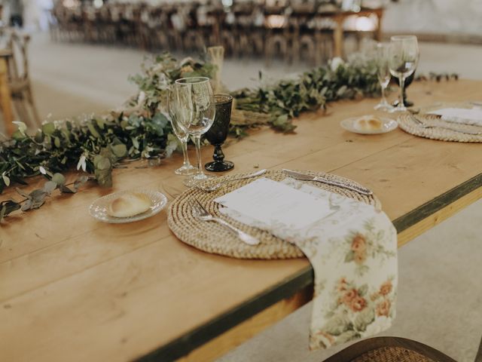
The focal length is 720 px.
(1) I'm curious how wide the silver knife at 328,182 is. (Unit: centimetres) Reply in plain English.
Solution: The silver knife at 328,182 is approximately 1.6 centimetres in width.
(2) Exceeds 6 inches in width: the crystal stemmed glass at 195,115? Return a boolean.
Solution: false
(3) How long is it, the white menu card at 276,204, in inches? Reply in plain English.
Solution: The actual length of the white menu card at 276,204 is close to 7.9 inches.
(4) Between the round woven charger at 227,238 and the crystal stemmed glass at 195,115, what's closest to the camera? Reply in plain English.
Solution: Comparing the round woven charger at 227,238 and the crystal stemmed glass at 195,115, the smaller distance from the camera belongs to the round woven charger.
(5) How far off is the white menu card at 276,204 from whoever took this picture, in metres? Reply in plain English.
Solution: The camera is separated from the white menu card at 276,204 by 1.218 metres.
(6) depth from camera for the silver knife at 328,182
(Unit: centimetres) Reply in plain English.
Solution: The z-distance from the camera to the silver knife at 328,182 is 128.9 centimetres.
